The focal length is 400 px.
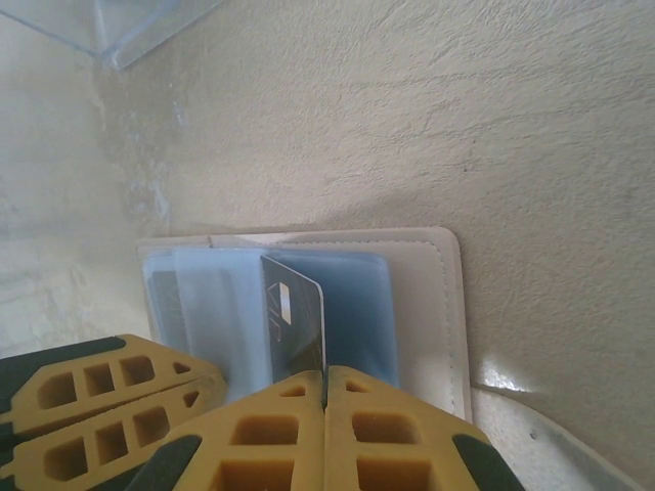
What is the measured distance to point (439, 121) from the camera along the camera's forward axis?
0.092 m

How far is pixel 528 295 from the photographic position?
0.088 m

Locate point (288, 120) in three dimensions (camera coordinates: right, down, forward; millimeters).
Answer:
(-11, -37, 123)

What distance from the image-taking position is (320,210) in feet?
0.399

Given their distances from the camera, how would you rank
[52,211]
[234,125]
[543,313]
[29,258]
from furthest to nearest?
[29,258] → [52,211] → [234,125] → [543,313]

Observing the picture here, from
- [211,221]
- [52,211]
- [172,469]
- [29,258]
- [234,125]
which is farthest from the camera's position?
[29,258]

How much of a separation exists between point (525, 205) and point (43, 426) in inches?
5.64

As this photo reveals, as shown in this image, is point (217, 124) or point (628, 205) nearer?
point (628, 205)

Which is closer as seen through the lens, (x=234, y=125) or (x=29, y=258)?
(x=234, y=125)

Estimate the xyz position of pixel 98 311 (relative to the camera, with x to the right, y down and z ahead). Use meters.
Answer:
(-0.152, 0.046, 0.269)

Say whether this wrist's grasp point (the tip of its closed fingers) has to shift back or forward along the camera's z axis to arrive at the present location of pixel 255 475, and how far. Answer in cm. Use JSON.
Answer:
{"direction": "back", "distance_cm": 3.4}

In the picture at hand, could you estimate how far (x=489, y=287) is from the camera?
0.093 m

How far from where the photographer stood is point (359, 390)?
0.081 meters

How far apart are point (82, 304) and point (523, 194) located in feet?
0.991

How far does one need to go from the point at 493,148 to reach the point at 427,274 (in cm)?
3.4

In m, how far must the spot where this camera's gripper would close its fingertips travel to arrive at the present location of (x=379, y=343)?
0.024

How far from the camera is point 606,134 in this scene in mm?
73

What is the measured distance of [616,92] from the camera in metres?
0.071

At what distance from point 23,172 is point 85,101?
0.150m

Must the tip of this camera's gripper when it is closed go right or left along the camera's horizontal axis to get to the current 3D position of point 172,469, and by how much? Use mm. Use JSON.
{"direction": "left", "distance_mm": 22}

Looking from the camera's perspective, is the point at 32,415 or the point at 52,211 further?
the point at 52,211

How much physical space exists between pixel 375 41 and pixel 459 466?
92 millimetres

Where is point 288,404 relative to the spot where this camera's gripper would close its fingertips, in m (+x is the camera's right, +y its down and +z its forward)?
(-0.007, -0.004, -0.020)

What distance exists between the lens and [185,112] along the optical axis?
0.512 ft

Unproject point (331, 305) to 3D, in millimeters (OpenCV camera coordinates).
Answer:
(2, 19, 120)

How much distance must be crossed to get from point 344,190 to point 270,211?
33mm

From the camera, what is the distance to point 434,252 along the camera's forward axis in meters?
0.100
